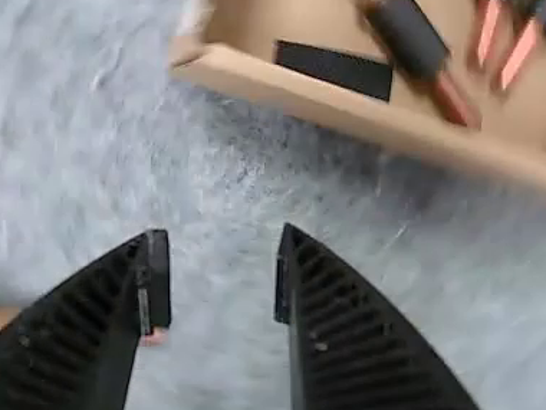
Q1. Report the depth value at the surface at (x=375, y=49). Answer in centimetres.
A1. 24.1 centimetres

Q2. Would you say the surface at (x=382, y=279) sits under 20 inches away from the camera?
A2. Yes

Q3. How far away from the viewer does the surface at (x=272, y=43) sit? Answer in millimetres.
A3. 231 millimetres

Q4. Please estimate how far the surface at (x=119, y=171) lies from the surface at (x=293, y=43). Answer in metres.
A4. 0.078 metres

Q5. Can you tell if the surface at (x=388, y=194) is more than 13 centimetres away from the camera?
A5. Yes

